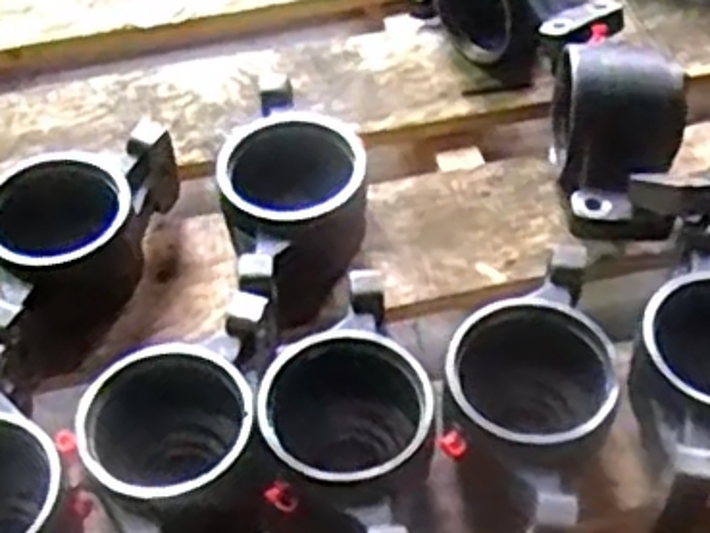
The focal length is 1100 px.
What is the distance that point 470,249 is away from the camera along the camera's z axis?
0.943 m

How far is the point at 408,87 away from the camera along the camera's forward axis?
42.30 inches

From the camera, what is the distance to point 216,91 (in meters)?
1.088

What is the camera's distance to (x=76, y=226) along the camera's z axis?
827 millimetres

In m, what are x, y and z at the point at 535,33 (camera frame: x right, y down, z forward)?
(0.169, -0.217, 1.035)

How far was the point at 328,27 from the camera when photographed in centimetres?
117.3

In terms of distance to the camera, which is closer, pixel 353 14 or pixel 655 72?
pixel 655 72

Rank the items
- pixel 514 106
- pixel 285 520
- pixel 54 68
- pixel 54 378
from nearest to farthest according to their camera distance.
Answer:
pixel 285 520 → pixel 54 378 → pixel 514 106 → pixel 54 68

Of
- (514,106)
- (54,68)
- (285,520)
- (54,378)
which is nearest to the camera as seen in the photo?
(285,520)

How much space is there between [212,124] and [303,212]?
250 millimetres

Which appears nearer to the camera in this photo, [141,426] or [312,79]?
[141,426]

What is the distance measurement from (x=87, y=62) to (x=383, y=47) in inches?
12.16

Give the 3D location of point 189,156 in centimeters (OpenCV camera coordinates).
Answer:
(-15.4, -10.2, 102.5)

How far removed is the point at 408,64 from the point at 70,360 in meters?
0.453

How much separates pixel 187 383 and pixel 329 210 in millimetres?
180

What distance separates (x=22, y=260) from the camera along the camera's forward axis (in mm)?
819

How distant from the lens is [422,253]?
938 mm

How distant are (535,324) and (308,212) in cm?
19.5

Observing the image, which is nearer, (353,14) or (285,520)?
(285,520)

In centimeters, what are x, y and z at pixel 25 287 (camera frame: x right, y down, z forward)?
(-24.4, 1.6, 81.6)

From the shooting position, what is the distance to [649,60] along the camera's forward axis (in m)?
0.901

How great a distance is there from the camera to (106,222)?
0.818m

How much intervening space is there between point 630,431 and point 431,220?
0.263 m
